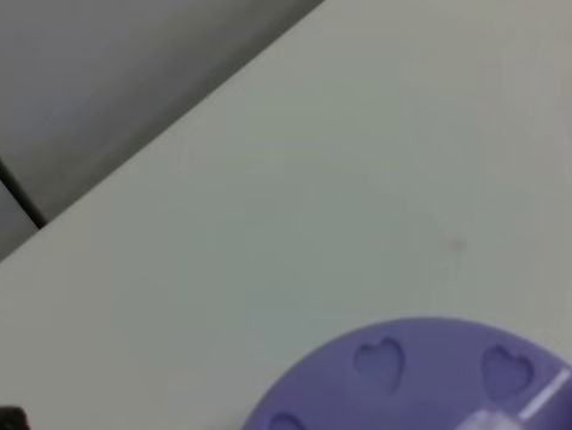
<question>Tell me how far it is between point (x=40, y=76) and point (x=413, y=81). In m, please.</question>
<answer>Looks like 0.134 metres.</answer>
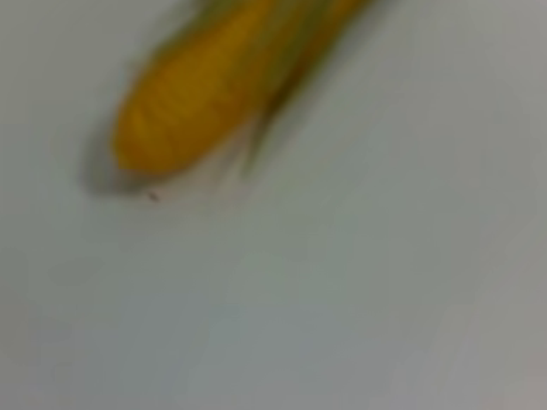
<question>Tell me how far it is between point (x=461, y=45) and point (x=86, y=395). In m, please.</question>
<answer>Looks like 0.215 metres.</answer>
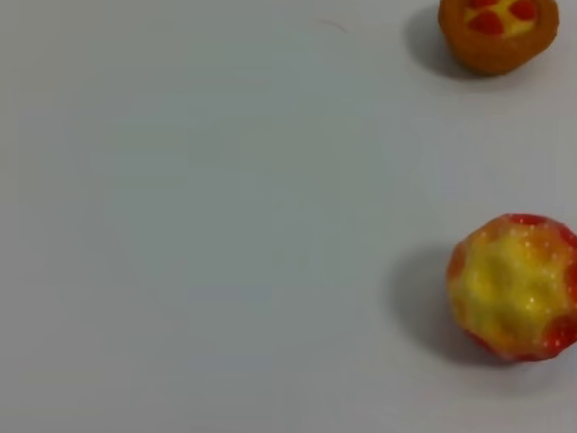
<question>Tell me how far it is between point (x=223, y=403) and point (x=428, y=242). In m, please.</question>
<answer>Looks like 0.143 metres.</answer>
